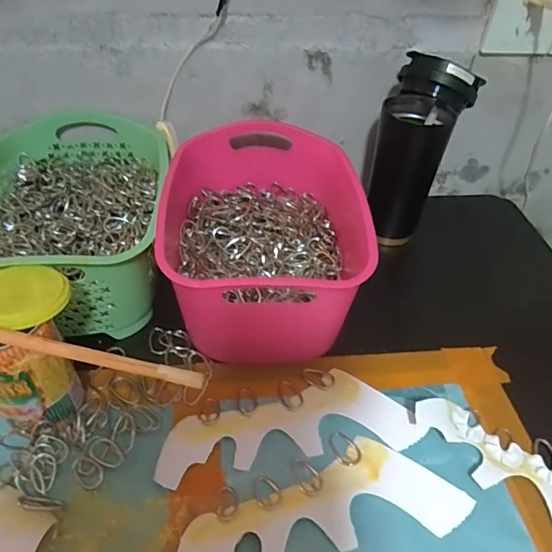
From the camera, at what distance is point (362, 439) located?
15.64 inches

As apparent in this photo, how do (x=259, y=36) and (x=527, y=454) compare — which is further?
(x=259, y=36)

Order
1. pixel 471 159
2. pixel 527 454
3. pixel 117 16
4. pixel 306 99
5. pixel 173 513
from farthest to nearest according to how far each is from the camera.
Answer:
pixel 471 159, pixel 306 99, pixel 117 16, pixel 527 454, pixel 173 513

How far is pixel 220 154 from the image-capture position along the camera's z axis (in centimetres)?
55.0

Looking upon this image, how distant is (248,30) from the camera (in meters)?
0.515

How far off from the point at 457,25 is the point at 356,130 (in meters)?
0.163

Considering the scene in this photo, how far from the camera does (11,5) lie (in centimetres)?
47.2

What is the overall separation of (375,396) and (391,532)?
0.373 feet

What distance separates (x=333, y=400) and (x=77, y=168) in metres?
0.408

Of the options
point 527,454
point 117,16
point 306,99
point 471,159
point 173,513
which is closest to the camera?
point 173,513

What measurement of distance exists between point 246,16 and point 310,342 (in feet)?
1.180

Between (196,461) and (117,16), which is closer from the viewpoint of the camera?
(196,461)

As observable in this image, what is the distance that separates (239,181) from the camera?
1.886 ft

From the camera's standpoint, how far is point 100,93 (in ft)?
1.770

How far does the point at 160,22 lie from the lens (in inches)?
19.67

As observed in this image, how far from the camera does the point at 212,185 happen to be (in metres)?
0.560

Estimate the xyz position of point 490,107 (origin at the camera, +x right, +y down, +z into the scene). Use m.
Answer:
(0.286, -0.224, 0.614)

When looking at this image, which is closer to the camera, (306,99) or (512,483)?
(512,483)

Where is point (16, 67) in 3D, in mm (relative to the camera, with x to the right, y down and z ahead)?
(-289, -233, 513)

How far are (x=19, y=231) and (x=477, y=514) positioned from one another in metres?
0.501

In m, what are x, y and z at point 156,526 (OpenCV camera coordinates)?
(-0.089, 0.187, 0.342)

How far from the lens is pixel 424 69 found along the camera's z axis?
0.495 meters

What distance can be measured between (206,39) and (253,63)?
0.195 ft
